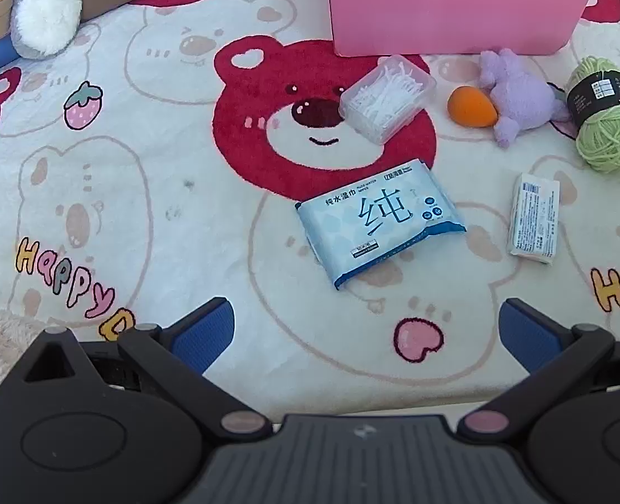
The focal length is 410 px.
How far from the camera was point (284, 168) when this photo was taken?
0.382 meters

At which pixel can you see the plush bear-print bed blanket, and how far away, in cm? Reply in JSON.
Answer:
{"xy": [136, 196], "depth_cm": 38.9}

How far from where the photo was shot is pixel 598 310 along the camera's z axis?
0.972 feet

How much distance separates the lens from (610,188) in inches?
13.11

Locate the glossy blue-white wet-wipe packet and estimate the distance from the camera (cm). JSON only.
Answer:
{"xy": [379, 221], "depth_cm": 33.4}

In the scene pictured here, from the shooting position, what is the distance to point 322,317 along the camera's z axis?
324mm

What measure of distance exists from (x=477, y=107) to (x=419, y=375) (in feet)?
0.835

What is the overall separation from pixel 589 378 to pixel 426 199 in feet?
0.908

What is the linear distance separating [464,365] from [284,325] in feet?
0.472

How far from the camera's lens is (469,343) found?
0.303 meters

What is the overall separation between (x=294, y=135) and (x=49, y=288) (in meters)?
0.293

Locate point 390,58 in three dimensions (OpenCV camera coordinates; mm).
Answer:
(80, -198, 387)

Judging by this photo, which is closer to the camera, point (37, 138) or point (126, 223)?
point (126, 223)

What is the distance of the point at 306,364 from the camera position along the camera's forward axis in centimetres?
31.0

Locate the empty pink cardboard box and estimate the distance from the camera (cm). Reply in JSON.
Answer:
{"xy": [448, 21], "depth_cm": 36.2}

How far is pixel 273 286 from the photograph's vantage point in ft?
1.113

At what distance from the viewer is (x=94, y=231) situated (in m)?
0.377

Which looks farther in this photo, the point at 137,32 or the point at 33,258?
the point at 137,32

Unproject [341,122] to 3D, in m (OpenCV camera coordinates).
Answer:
(0.030, -0.128, 0.397)

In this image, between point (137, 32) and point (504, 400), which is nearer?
point (504, 400)
